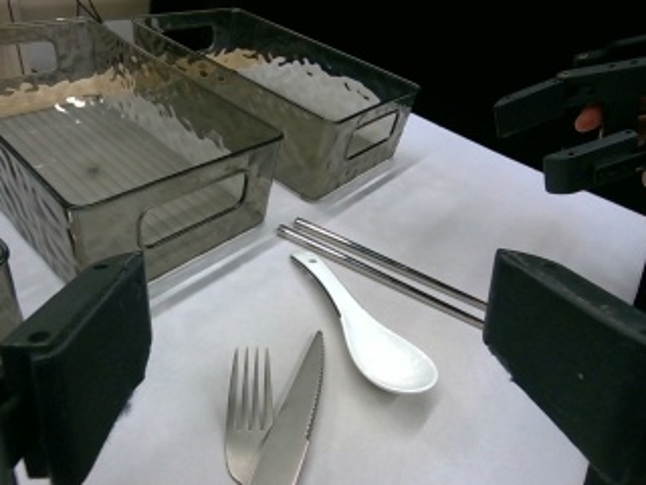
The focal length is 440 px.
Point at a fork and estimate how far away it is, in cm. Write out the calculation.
Location: (251, 413)
Opposite edges: (227, 416), (271, 416)
Size in pixels = 271 - 227 = 44 px
Actual size ~ 2.3 cm
Distance from the camera = focal length * actual size / size in pixels = 440 * 2.3 / 44 = 23.0 cm
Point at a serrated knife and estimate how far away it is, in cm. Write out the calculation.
Location: (285, 445)
Opposite edges: (281, 406), (313, 418)
Size in pixels = sqrt((313 - 281)**2 + (418 - 406)**2) = 34 px
Actual size ~ 1.7 cm
Distance from the camera = focal length * actual size / size in pixels = 440 * 1.7 / 34 = 22.0 cm
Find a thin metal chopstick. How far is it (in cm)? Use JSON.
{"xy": [289, 233], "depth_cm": 34.2}
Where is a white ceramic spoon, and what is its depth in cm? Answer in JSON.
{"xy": [392, 362], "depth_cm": 26.3}
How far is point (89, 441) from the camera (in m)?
0.07
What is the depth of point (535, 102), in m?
0.28
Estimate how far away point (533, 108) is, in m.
0.28
